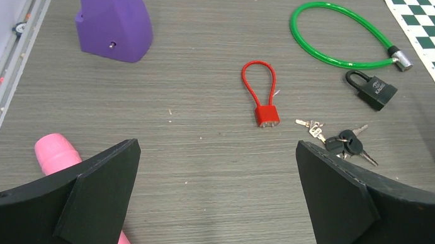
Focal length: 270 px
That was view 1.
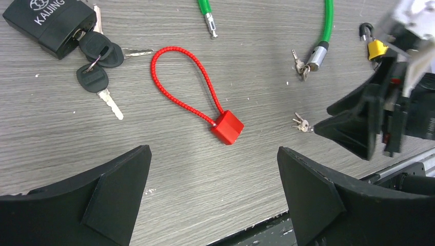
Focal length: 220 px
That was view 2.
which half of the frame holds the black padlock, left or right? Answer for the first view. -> right
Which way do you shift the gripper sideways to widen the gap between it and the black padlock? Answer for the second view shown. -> right
